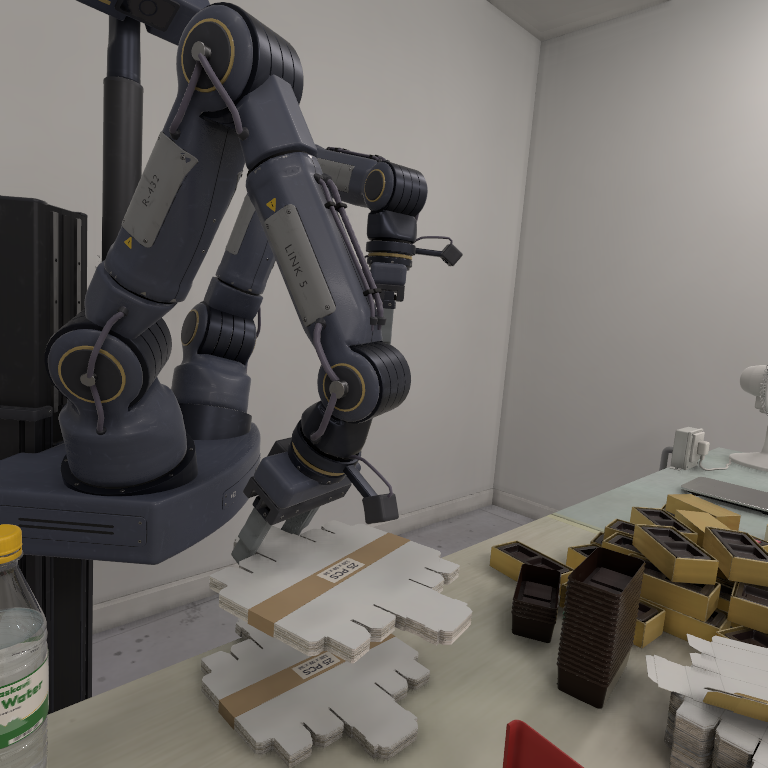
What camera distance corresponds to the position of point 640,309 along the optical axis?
2.79 metres

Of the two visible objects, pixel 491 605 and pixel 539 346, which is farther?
pixel 539 346

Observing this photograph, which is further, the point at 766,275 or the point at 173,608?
the point at 766,275

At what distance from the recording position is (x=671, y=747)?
0.54m

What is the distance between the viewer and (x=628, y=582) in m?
0.64

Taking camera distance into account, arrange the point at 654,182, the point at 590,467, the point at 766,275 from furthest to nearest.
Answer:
the point at 590,467
the point at 654,182
the point at 766,275

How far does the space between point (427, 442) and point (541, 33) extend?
7.578 ft

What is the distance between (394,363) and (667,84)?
9.545ft

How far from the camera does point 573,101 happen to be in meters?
2.99

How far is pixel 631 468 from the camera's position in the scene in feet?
9.34

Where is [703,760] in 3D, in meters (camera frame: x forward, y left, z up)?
(0.499, -0.287, -0.338)

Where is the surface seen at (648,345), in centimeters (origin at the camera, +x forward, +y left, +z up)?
(276.4, -131.6, 19.2)

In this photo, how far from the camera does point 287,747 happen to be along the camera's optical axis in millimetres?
489

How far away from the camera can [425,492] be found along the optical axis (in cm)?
300.2

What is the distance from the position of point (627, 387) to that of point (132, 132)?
263.3 centimetres

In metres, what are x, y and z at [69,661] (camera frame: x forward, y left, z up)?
(0.931, 0.527, -0.465)

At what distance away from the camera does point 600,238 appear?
2917 millimetres

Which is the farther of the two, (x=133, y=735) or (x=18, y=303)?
(x=18, y=303)

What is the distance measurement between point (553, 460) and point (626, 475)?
41.2 cm

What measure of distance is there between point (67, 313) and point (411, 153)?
6.719ft

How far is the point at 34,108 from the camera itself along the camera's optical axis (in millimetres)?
1539

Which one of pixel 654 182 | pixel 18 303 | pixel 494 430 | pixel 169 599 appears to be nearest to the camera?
pixel 18 303

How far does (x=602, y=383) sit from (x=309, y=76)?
2029 millimetres
